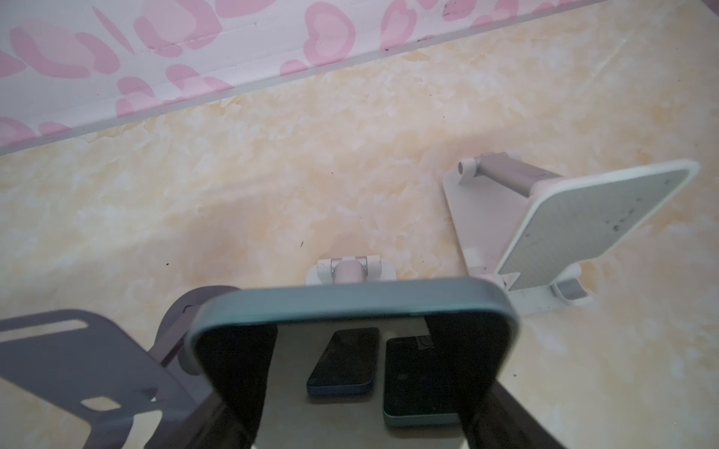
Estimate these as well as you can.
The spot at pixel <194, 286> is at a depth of 8 in.
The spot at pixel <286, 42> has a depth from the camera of 11 in.
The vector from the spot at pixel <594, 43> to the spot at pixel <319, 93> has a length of 11 in.
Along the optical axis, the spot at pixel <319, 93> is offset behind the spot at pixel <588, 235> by 5 in.
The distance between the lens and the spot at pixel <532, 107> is 9 in.
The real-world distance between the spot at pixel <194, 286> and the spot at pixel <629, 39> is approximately 18 in.
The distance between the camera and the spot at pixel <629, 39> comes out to 10 in.
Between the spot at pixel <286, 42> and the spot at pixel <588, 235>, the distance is 12 in.
